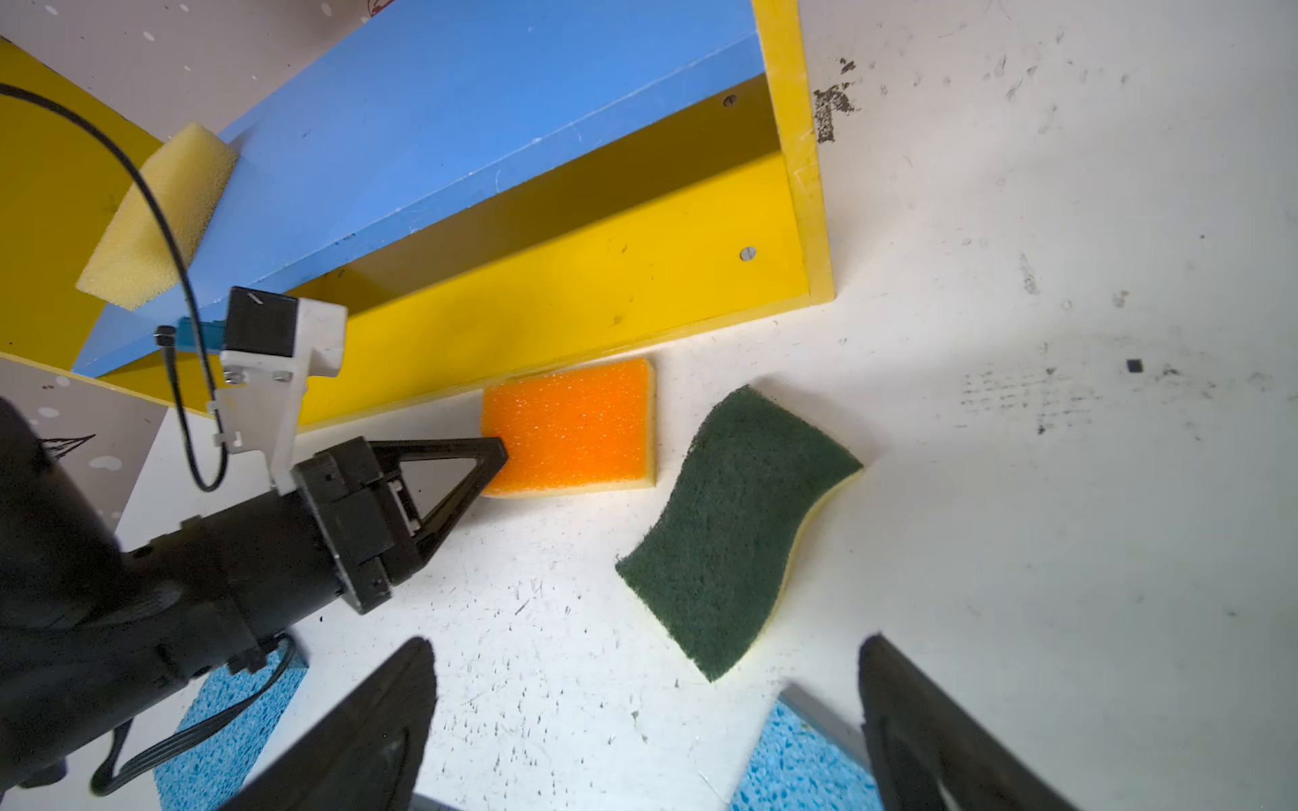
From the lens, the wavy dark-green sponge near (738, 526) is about 21.0 cm away.
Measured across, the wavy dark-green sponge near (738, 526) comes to 6.2 cm.
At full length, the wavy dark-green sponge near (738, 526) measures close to 11.1 cm.
